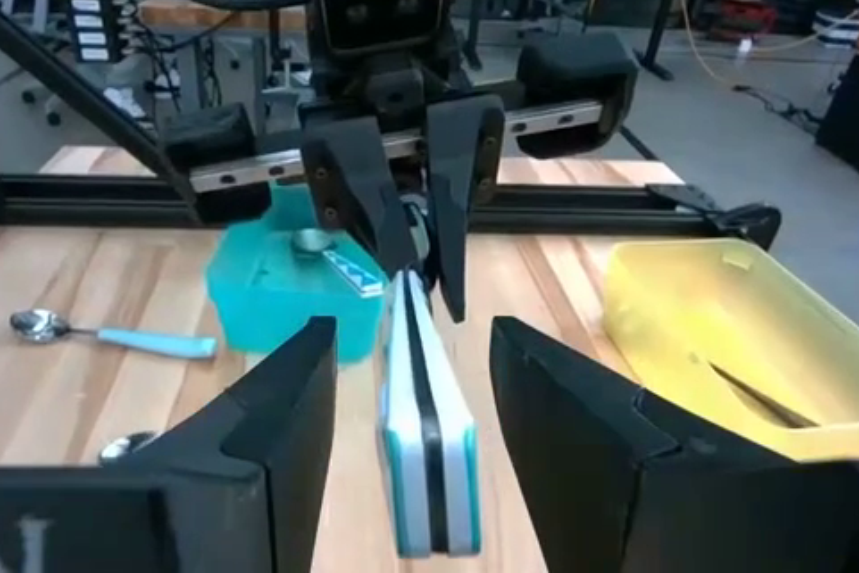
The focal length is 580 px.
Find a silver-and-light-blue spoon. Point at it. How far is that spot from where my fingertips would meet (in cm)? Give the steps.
Where the fingertips would meet: at (428, 347), depth ≈ 10.9 cm
Silver-and-light-blue spoon: at (40, 325), depth ≈ 42.4 cm
Forward = object depth - fingertip depth = 42.4 - 10.9 = 31.5 cm
Right of the fingertips ≈ -25.3 cm
Down from the fingertips ≈ 3.8 cm
Straight-line distance = sqrt(forward^2 + right^2 + down^2) = sqrt(31.5^2 + (-25.3)^2 + 3.8^2) = 40.6 cm
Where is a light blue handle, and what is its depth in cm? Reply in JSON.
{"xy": [166, 343], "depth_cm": 41.8}
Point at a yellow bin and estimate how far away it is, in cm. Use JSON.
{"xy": [734, 341], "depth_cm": 46.0}
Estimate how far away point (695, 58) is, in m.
4.46
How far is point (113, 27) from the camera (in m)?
1.57
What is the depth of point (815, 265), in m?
2.11
